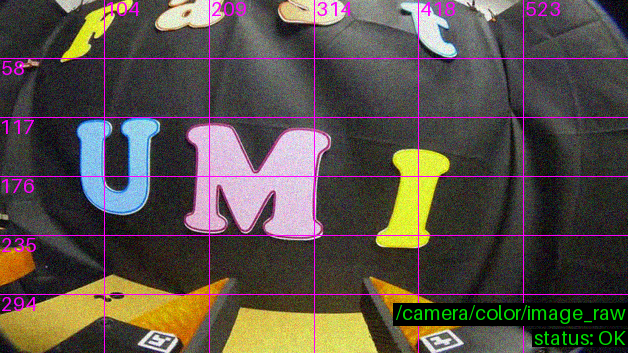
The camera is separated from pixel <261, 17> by 54.1 centimetres.
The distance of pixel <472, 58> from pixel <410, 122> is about 40.1 centimetres.
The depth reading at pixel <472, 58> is 60.6 centimetres.
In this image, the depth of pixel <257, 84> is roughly 55.3 centimetres.
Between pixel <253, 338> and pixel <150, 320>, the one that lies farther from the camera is pixel <253, 338>.
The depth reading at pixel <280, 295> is 63.8 centimetres.
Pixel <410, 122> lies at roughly 59.8 centimetres from the camera.
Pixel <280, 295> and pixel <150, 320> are 64.8 centimetres apart.
